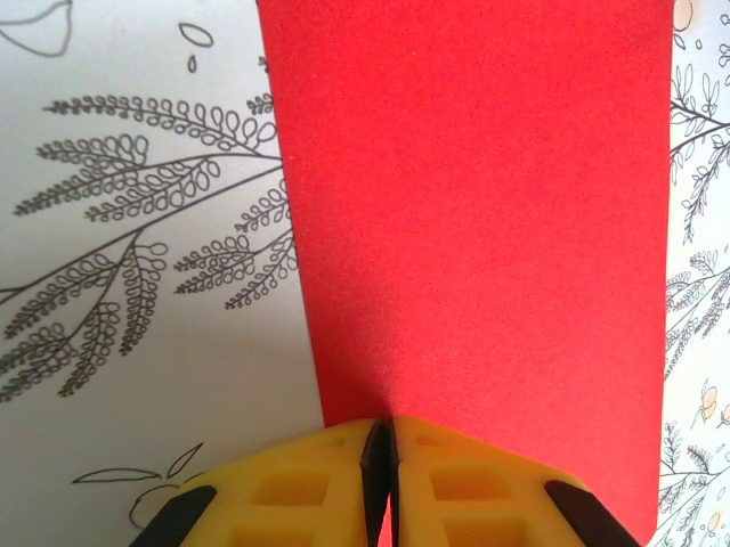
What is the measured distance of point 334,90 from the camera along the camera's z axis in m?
0.072

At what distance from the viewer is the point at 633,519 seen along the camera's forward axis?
0.502 ft

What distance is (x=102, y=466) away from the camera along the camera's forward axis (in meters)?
0.068

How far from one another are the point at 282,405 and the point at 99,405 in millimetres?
29

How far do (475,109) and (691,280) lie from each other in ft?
0.347

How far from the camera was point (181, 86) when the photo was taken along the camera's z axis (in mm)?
63

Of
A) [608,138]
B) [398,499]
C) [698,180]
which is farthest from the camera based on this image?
[698,180]

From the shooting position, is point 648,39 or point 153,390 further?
point 648,39

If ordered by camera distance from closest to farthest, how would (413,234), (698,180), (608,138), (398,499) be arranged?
(398,499), (413,234), (608,138), (698,180)

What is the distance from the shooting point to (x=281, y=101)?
6.9cm

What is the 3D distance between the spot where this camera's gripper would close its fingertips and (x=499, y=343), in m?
0.034

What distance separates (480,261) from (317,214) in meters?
0.038

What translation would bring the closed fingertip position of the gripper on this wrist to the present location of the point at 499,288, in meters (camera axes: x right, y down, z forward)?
(0.027, -0.031, 0.004)

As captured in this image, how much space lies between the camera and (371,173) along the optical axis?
0.256 feet

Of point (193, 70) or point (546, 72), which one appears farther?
point (546, 72)

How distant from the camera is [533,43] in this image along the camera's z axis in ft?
0.291

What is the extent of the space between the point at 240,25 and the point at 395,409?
7.4 cm

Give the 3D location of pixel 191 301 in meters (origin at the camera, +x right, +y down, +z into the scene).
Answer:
(-0.028, 0.004, 0.069)

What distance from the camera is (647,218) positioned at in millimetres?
120

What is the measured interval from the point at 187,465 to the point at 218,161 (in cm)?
5.0

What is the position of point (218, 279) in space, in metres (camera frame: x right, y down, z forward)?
(-0.024, 0.001, 0.070)

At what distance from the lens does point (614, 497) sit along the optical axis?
0.469ft

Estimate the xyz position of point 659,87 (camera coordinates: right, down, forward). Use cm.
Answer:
(7.4, -4.7, 11.1)

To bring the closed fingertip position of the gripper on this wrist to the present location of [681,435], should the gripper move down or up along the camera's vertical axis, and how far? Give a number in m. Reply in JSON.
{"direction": "down", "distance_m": 0.024}

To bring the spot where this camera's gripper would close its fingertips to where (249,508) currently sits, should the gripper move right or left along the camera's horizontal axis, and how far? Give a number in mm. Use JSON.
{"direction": "left", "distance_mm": 18}

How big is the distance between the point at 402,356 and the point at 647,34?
0.317 ft
